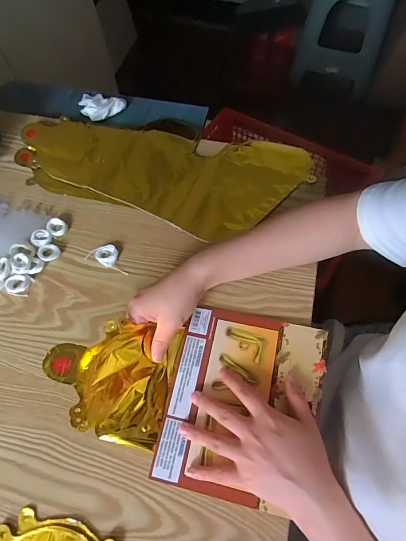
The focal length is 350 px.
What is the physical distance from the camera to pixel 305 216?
1.294 feet

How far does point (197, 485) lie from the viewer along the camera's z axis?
0.354m

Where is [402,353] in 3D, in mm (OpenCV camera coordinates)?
(149, 62, 259)

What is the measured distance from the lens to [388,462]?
0.256 meters

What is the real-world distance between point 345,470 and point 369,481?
0.048 meters

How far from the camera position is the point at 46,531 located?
0.340 meters

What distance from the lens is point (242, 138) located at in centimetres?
103.1

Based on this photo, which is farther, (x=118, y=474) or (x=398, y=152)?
(x=398, y=152)

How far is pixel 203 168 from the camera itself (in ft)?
1.756

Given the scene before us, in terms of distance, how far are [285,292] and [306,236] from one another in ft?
0.277

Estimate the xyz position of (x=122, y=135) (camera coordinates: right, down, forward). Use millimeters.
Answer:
(-132, -221, 564)

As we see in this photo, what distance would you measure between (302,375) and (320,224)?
172 mm

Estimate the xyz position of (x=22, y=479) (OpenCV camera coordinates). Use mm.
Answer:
(-190, 220, 364)

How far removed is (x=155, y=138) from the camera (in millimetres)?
563

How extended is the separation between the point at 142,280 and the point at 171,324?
0.108 m

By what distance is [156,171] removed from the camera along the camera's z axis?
53.1cm

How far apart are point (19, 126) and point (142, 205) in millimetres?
276

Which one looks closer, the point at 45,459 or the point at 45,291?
the point at 45,459

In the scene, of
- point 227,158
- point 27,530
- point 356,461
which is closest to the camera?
point 356,461

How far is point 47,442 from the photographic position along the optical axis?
37.8 centimetres

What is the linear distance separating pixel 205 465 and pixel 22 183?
475 mm

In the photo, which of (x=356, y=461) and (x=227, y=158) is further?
(x=227, y=158)

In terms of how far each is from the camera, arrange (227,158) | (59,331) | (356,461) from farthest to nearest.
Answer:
(227,158) > (59,331) > (356,461)
